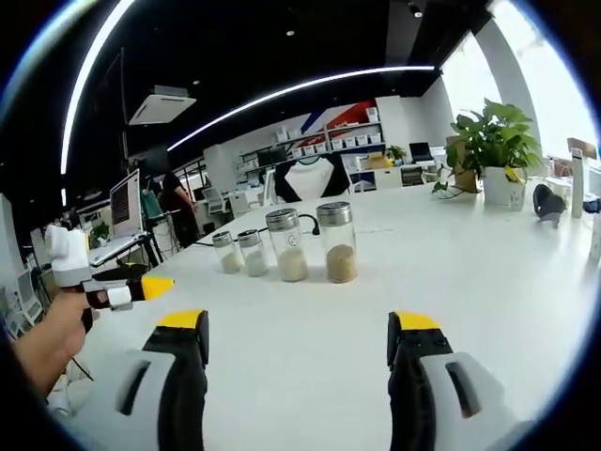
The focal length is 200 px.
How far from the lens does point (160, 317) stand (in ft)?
0.919

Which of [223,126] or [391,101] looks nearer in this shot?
[391,101]

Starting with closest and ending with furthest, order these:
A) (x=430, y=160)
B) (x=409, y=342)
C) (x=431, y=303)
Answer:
(x=409, y=342)
(x=431, y=303)
(x=430, y=160)

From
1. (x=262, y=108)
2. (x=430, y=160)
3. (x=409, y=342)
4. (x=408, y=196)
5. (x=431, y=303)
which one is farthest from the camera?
(x=262, y=108)

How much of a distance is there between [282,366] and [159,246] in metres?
2.076

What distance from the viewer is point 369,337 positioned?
0.608ft

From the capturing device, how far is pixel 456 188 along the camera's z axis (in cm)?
70.0

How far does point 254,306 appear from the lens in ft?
0.956

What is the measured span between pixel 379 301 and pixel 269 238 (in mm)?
434

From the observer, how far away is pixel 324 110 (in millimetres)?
4694

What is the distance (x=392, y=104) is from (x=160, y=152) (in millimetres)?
5027

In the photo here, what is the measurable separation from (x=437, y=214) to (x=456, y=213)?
6.8cm

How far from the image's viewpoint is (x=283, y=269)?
34.3 centimetres

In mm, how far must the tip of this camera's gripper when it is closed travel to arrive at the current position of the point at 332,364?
98

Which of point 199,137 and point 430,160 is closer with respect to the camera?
point 430,160

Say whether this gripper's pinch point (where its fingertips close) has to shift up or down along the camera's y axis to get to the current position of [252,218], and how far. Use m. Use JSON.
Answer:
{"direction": "up", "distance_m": 0.088}

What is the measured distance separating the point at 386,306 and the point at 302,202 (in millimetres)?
938

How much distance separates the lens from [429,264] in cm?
28.1

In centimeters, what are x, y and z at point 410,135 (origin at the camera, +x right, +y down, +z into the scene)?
(282.0, -222.7, 399.7)

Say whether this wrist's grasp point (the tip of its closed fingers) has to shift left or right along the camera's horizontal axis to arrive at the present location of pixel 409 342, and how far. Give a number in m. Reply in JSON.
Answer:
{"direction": "right", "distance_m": 0.039}

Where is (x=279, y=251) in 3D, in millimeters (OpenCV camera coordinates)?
(-31, 45, 334)

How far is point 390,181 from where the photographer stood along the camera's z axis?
8.166 feet

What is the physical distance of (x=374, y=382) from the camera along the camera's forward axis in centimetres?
12.8

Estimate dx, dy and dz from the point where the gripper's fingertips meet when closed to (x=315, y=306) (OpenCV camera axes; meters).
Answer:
(0.015, 0.061, 0.137)

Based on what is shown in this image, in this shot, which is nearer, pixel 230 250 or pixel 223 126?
pixel 230 250

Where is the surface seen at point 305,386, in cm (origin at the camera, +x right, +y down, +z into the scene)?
(0.8, 15.5, 14.3)

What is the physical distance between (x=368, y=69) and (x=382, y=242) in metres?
3.656
